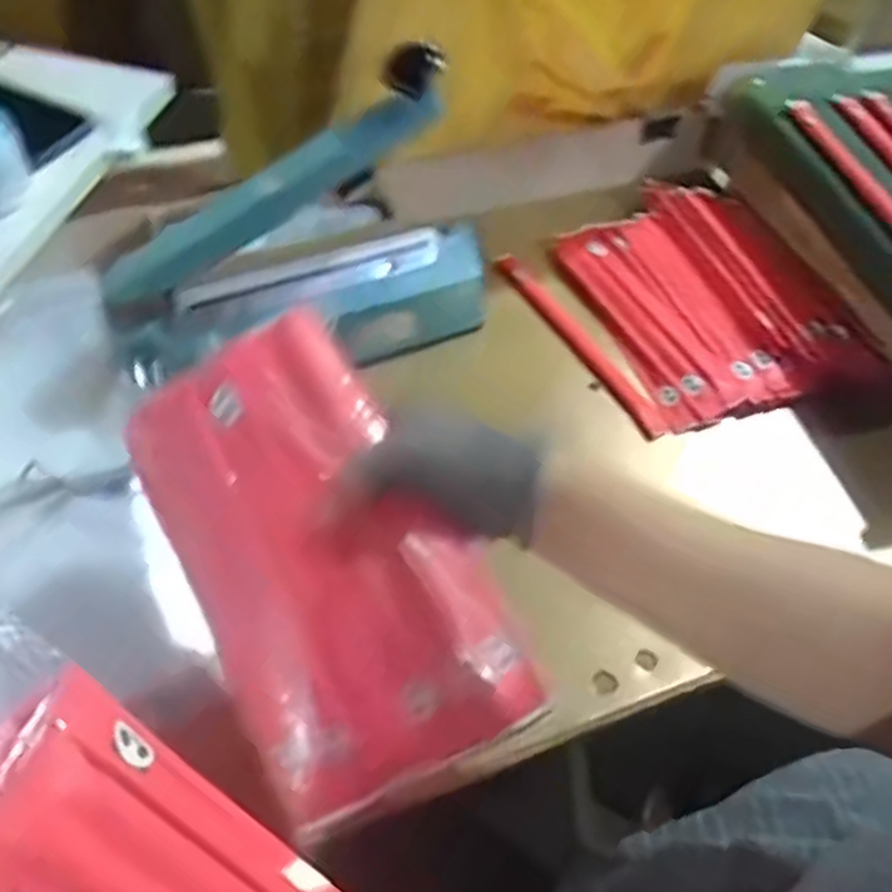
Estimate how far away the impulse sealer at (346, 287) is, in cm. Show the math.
Opposite edges: (102, 302), (474, 233)
Actual span: about 28.6 cm
Span in pixels = sqrt((474 - 102)^2 + (302 - 233)^2) = 378 px
Focal length: about 780 px
Depth = focal length * actual span / span in pixels = 780 * 28.6 / 378 = 59.0 cm
